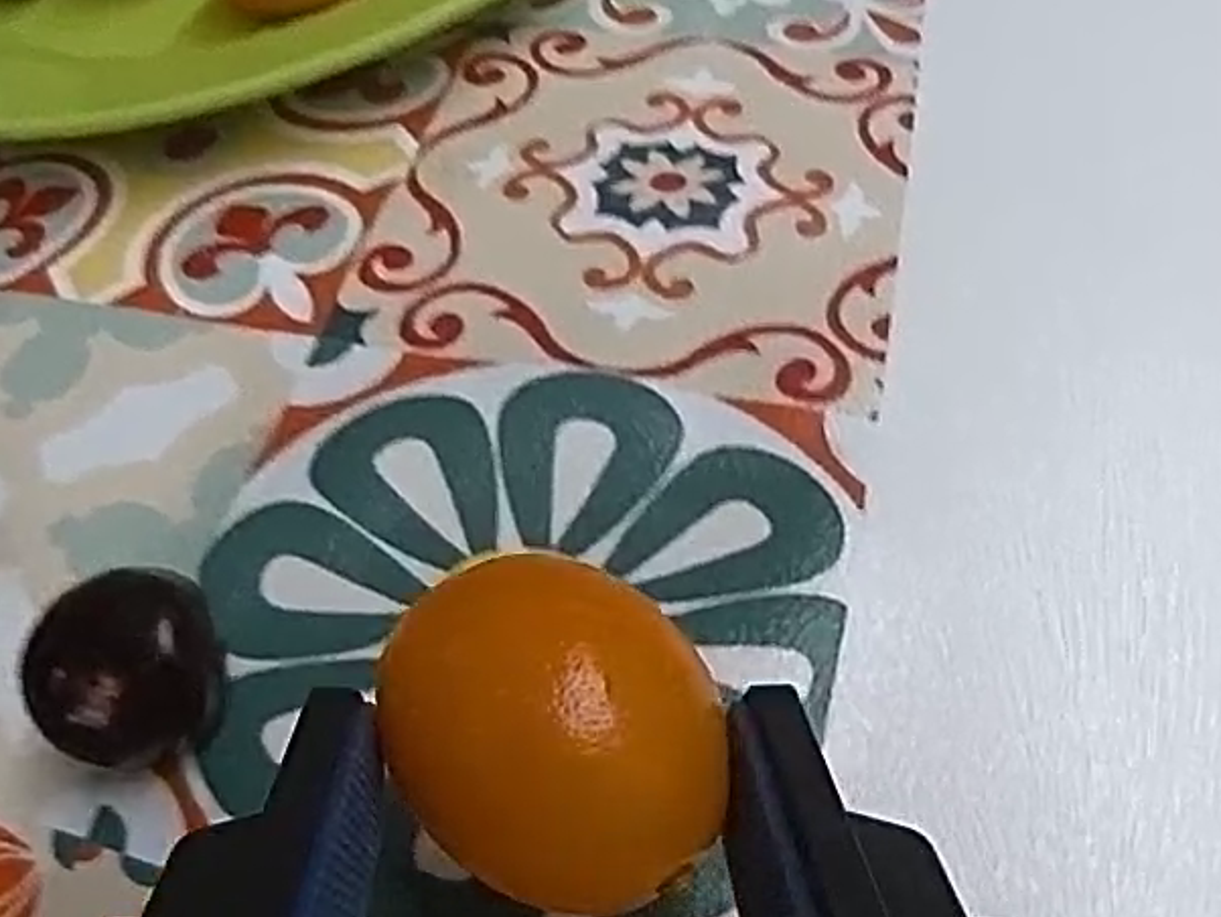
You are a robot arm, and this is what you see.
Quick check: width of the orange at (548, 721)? 3.1 centimeters
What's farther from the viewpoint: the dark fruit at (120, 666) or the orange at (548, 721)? the dark fruit
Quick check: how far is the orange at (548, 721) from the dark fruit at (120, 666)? 6.6 centimeters
